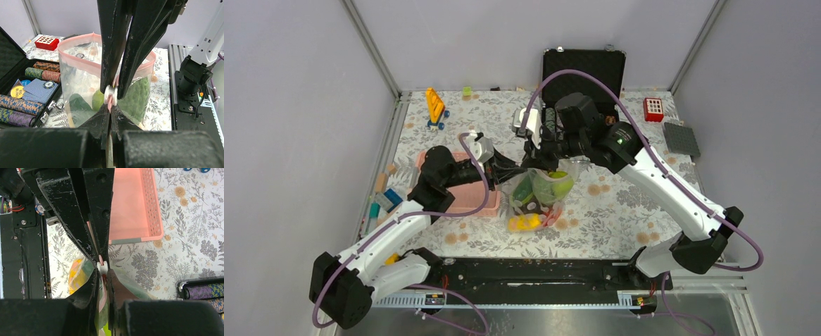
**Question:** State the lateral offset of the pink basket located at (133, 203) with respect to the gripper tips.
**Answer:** Right 9.6 centimeters

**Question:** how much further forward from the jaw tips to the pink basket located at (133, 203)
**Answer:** About 37.2 centimeters

